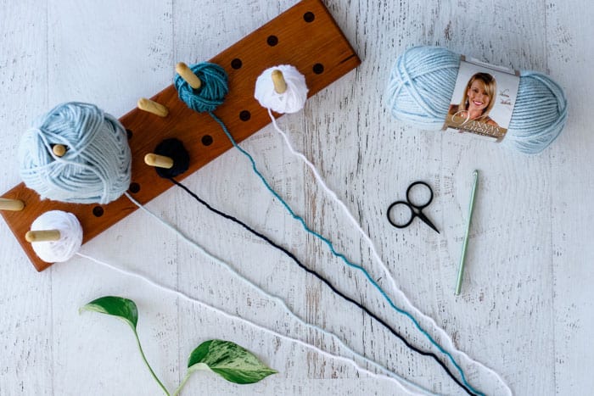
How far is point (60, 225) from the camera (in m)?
0.83
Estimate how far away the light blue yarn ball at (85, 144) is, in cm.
74.7
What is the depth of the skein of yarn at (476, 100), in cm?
77.9
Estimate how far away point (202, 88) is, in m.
0.81
